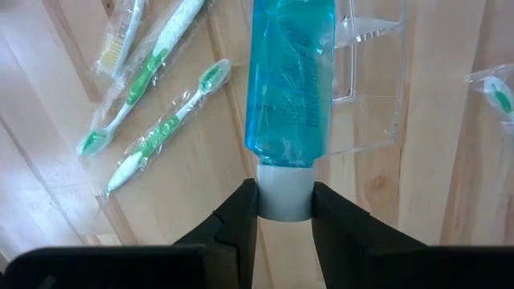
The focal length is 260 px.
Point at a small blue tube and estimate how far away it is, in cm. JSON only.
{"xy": [293, 33], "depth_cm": 9.1}
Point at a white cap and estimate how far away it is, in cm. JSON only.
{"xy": [286, 183], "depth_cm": 9.4}
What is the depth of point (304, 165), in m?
0.095
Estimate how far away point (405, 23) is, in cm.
18.1
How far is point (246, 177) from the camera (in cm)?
24.7
